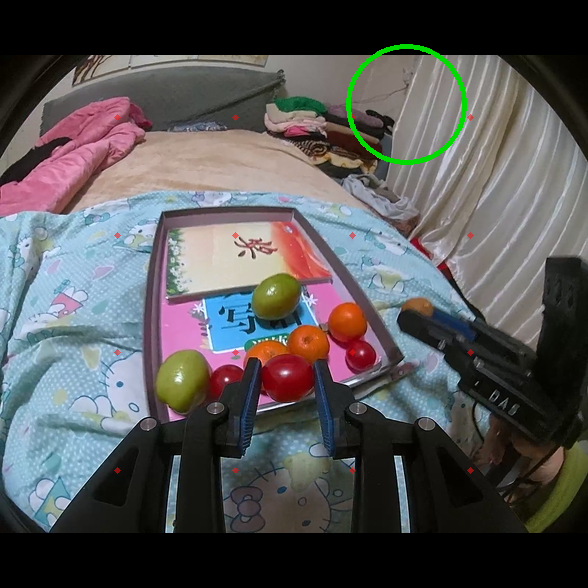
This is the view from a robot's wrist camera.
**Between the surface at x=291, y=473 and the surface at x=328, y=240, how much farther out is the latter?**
~9.0 in

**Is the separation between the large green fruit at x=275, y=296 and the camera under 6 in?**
no

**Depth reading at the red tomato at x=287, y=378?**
~4.5 in

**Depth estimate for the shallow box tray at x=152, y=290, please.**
~8.0 in

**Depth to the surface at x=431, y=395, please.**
~8.4 in

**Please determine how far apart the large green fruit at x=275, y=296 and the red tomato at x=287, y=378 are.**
~4.2 in

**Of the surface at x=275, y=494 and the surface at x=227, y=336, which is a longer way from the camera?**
the surface at x=227, y=336

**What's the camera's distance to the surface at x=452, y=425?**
~7.6 in

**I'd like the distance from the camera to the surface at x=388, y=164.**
~55.3 in

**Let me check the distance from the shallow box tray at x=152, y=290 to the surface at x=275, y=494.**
~8.6 in

